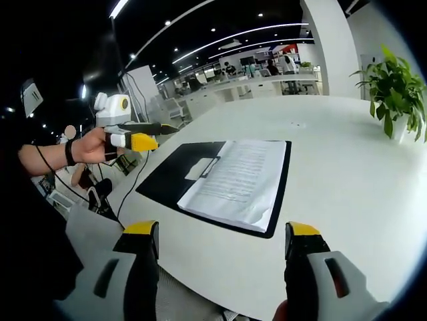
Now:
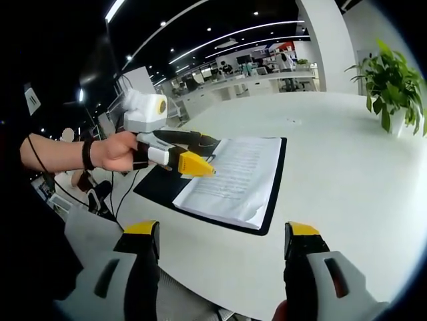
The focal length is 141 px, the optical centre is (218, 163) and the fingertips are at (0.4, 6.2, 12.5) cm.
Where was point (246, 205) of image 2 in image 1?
[252, 208]
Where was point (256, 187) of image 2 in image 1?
[262, 190]
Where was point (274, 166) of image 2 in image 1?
[279, 169]
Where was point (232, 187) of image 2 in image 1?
[238, 190]
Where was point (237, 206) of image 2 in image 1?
[243, 209]
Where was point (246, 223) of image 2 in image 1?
[252, 226]
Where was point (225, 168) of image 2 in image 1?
[230, 171]
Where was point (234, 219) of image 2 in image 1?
[240, 222]
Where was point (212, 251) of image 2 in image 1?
[215, 252]
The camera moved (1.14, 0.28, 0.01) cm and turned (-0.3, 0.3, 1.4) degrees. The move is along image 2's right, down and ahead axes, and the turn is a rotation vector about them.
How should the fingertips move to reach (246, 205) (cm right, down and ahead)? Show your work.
In image 1: (252, 208)
Lens distortion: small
Without the rotation = (252, 208) rotated by (0.3, -0.3, -1.4) degrees = (252, 206)
Parallax in x = 252 - 246 = 6 px, too small to triangulate
Depth: about 24.7 cm
Right of the camera: about 5.1 cm
Down from the camera: about 7.7 cm
Offset = (right, down, depth) - fingertips = (5.1, 7.7, 24.7) - (0.4, 6.2, 12.5) = (4.7, 1.5, 12.2) cm
Is that point where the fingertips would close? no
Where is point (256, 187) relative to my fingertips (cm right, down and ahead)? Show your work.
In image 1: (262, 190)
Lens distortion: small
Without the rotation = (262, 190) rotated by (0.3, -0.3, -1.4) degrees = (262, 188)
Parallax in x = 262 - 256 = 6 px, too small to triangulate
Depth: about 27.9 cm
Right of the camera: about 7.8 cm
Down from the camera: about 4.9 cm
Offset = (right, down, depth) - fingertips = (7.8, 4.9, 27.9) - (0.4, 6.2, 12.5) = (7.4, -1.3, 15.4) cm
Is that point where the fingertips would close? no
